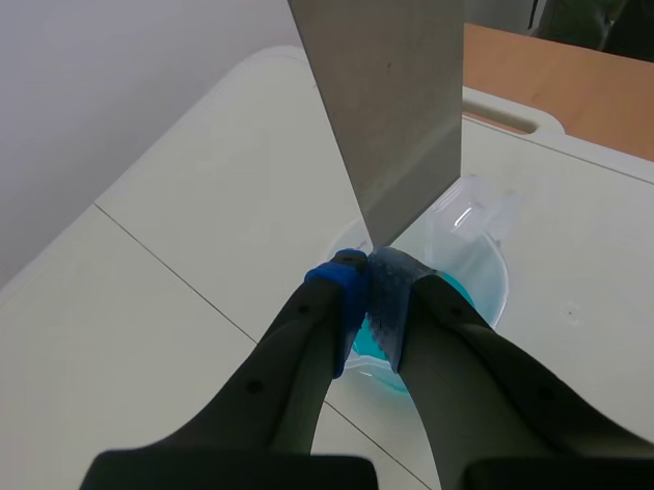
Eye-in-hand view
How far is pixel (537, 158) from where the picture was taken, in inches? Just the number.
12.5
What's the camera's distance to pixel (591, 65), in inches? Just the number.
22.9
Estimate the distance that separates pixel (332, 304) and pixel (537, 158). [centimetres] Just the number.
28.4
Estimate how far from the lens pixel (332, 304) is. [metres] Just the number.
0.100
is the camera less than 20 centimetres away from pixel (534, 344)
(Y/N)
N
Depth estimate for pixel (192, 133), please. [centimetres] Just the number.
43.9
